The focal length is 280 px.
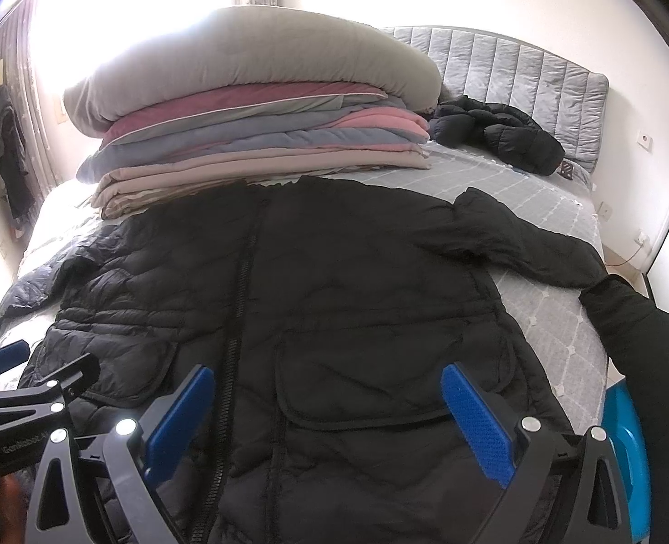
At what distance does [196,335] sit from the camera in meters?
0.245

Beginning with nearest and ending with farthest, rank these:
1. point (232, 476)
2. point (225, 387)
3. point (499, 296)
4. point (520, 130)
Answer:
1. point (232, 476)
2. point (225, 387)
3. point (499, 296)
4. point (520, 130)

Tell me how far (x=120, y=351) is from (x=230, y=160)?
1.599 feet

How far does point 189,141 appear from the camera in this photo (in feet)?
1.710

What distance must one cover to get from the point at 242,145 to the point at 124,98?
31.4cm

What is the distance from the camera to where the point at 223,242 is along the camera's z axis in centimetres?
36.0

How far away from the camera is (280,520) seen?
119mm

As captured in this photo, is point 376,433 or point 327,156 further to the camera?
point 327,156

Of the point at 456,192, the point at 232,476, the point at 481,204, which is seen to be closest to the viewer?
the point at 232,476

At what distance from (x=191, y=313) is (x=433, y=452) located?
255 mm

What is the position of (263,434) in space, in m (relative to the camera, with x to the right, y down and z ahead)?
(-0.051, 0.117, 0.173)

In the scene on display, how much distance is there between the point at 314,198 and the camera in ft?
1.547

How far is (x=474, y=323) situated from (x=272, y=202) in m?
0.368

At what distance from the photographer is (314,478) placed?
0.470 ft

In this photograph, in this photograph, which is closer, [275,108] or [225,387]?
[225,387]

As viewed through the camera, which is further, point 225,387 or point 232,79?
point 232,79

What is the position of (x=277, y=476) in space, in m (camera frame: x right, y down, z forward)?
(-0.037, 0.134, 0.146)

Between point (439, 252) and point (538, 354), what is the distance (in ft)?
0.597

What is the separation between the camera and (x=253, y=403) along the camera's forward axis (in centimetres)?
19.6

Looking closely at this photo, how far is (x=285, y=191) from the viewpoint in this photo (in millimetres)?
508

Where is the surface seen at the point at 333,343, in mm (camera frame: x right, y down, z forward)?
(0, 63, 243)

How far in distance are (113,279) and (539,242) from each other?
664 mm

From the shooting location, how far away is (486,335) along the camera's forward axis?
0.219 meters
